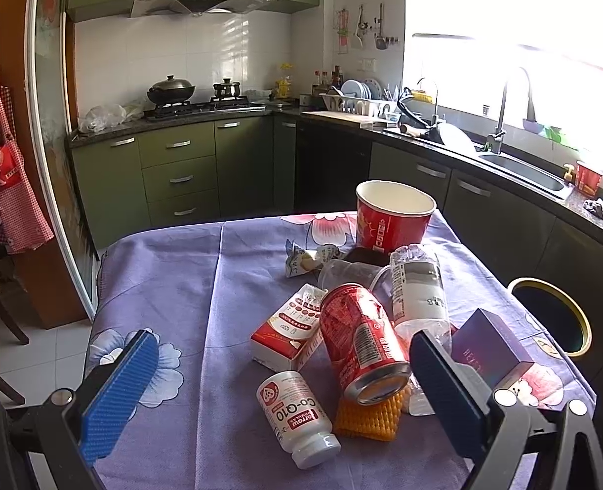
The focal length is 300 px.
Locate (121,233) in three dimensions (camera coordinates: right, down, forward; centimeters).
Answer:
(-110.5, -7.6, 163.7)

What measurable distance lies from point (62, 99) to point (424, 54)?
7.084ft

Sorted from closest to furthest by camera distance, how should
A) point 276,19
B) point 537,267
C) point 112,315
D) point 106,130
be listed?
point 112,315 → point 537,267 → point 106,130 → point 276,19

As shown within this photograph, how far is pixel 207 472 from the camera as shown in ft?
0.648

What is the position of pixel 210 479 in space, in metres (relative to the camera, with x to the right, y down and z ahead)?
(-0.073, 0.199, 0.192)

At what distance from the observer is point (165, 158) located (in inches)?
63.14

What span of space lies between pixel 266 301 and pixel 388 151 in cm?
97.5

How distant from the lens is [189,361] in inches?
11.97

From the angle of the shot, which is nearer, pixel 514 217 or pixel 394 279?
pixel 394 279

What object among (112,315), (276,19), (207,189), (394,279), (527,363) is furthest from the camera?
(276,19)

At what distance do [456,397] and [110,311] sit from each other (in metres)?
0.415

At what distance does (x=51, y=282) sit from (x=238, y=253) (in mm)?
1145

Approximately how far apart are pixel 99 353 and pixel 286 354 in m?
0.228

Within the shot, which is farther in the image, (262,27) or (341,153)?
(262,27)

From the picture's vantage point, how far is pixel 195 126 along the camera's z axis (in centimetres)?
161.9

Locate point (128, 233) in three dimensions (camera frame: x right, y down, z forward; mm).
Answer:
(-1065, -76, 1664)

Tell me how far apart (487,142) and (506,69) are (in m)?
0.489

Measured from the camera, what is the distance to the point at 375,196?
0.505m

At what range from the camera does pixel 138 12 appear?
1.347 metres

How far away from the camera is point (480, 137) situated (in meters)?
1.259

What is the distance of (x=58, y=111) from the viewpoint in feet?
3.619

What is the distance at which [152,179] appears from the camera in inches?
63.52

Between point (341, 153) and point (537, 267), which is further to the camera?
point (341, 153)
